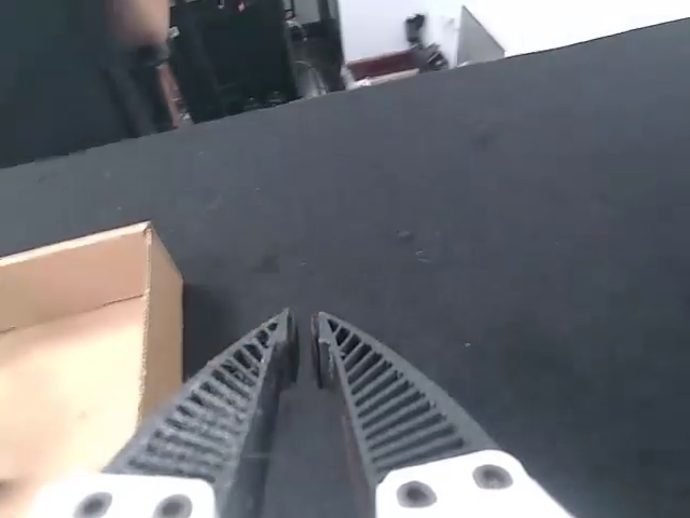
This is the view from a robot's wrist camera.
- In terms of distance to the camera, which is greater: the point at (415, 19) or the point at (590, 144)?
a. the point at (415, 19)
b. the point at (590, 144)
- a
- So how far is the box located at (76, 325) from the point at (590, 144)?
a. 70mm
b. 339mm
c. 155mm
- b
- At what distance from the camera does the box located at (76, 325) appear?
a. 762mm
b. 469mm
c. 289mm
d. 1236mm
- c
- Need to know the nearer one: the point at (561, 141) or the point at (275, 363).
a. the point at (561, 141)
b. the point at (275, 363)
- b
- the point at (263, 168) or the point at (333, 492) nearer to camera
a. the point at (333, 492)
b. the point at (263, 168)
- a
